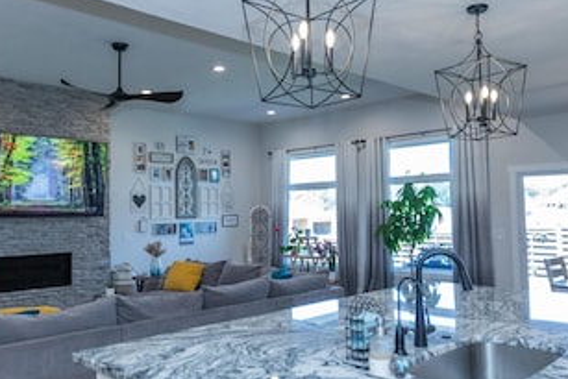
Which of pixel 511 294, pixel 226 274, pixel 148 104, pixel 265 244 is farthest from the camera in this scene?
pixel 265 244

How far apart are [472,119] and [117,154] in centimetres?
566

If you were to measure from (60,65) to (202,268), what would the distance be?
2.91 m

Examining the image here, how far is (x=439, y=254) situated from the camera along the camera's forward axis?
1.99 m

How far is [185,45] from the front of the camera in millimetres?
5017

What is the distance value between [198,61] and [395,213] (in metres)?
3.21

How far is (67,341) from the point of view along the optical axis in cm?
322

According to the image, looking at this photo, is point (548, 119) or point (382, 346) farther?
point (548, 119)

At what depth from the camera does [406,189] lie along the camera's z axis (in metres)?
6.73

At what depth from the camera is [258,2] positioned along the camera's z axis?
304cm

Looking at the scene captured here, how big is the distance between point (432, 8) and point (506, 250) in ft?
14.0

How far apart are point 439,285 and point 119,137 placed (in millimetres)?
5505

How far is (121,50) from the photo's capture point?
507 centimetres

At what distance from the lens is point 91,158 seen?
6846mm

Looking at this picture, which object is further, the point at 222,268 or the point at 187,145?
the point at 187,145

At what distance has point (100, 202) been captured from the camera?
22.7 feet

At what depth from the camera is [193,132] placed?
8353mm

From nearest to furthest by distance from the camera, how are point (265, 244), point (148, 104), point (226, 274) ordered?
point (226, 274), point (148, 104), point (265, 244)

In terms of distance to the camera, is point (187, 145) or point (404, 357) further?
point (187, 145)

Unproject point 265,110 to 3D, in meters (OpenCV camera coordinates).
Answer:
(-0.30, -1.25, 8.07)

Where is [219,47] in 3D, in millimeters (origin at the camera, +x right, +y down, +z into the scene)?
(-650, -1419, 5106)

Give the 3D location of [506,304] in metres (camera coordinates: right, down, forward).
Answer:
(1.21, 0.63, 2.78)

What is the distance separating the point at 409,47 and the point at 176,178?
505 cm
